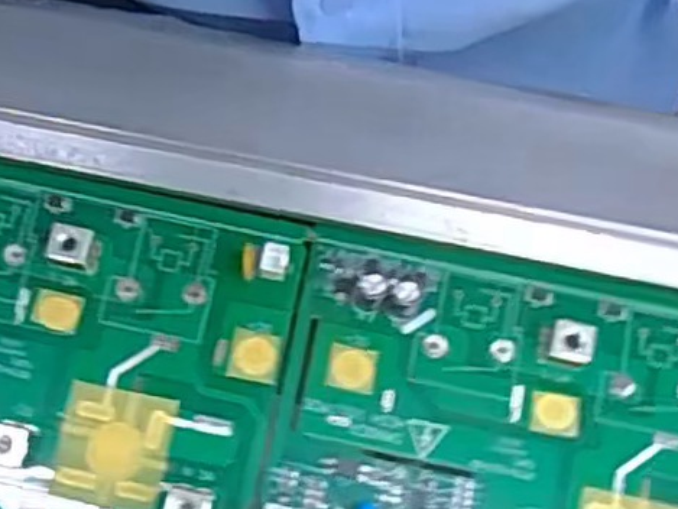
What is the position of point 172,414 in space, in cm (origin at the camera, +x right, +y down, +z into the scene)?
(-4.3, 4.1, 24.1)

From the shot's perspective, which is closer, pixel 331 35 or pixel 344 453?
pixel 344 453

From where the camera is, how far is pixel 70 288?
24.8cm

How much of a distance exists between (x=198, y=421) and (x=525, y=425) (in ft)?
0.277

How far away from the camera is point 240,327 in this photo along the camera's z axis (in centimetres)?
24.9

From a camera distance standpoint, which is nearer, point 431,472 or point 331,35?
point 431,472

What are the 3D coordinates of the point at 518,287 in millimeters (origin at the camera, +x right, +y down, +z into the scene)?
(48, 9, 259)

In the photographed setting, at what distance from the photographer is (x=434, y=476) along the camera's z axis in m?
0.242

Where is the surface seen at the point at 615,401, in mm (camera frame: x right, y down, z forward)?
(72, 39, 252)

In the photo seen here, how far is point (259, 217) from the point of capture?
260 millimetres

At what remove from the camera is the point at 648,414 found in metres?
0.251

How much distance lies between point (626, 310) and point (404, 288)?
6.2cm

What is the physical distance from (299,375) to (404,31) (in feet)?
0.331

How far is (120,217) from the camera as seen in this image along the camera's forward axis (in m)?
0.255

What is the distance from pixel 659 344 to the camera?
25.7 centimetres

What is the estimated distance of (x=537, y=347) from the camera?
0.831 ft

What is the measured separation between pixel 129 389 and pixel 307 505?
55mm

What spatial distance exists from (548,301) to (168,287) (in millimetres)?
101

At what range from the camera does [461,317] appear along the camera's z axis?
0.838ft
